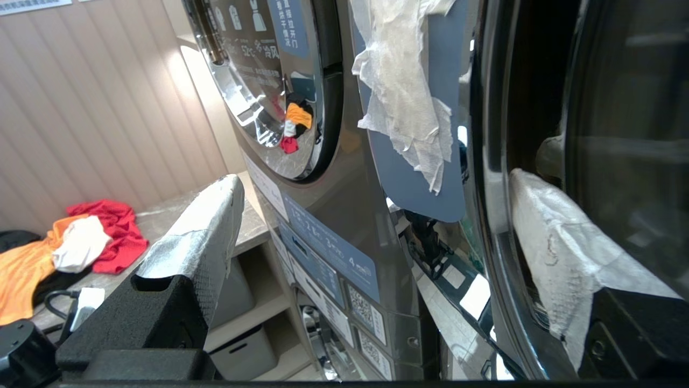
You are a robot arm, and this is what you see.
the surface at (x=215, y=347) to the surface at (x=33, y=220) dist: 72 centimetres
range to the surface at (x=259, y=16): 40 centimetres
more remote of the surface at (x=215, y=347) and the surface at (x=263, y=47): the surface at (x=215, y=347)
